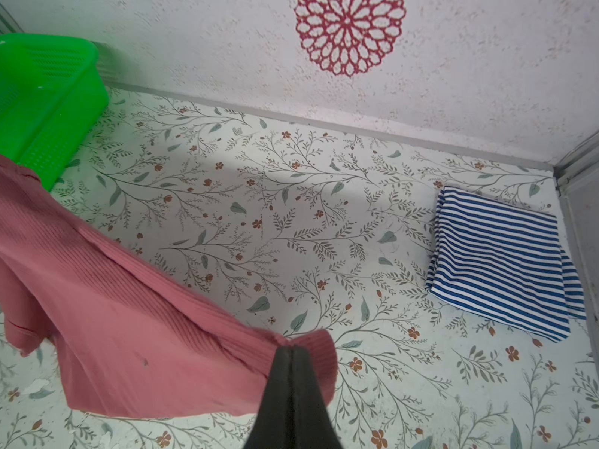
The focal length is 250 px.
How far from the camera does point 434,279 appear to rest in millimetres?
356

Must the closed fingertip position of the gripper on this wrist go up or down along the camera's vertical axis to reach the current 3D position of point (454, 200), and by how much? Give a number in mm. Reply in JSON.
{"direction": "up", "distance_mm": 84}

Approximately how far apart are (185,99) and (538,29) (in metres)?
0.62

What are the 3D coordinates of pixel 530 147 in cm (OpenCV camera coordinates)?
(44.0, -13.8, 48.7)

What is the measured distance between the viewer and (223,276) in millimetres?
388

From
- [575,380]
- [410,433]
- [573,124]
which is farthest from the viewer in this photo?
[573,124]

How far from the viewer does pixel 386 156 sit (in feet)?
1.59

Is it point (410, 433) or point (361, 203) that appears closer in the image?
point (410, 433)

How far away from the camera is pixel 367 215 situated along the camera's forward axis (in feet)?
1.42

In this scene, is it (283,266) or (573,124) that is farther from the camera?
(573,124)

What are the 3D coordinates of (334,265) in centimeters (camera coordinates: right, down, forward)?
(5.3, 6.0, 39.6)

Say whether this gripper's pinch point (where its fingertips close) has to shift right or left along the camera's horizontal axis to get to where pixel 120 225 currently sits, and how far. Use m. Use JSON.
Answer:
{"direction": "left", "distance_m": 0.306}

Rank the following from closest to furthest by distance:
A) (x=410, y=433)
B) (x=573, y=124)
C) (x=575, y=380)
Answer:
(x=410, y=433) → (x=575, y=380) → (x=573, y=124)

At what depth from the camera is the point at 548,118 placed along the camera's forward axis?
0.44 meters

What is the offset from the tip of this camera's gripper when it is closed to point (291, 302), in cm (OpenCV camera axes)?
(-0.9, 6.0, 27.7)

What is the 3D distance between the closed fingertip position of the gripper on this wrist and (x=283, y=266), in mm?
300

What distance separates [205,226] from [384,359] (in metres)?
0.33

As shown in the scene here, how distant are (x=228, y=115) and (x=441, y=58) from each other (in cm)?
40.3

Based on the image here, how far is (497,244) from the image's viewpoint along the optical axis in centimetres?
36.8

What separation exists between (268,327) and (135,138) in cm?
45.0

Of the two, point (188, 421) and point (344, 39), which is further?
point (344, 39)

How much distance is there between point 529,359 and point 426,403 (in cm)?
15.2

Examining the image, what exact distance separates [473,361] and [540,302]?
11.1 centimetres

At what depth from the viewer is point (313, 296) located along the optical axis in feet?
1.23

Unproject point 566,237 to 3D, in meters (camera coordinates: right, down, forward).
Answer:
(0.434, 0.019, 0.419)

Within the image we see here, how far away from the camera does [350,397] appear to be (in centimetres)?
32.5

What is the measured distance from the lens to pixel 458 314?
36.6 cm
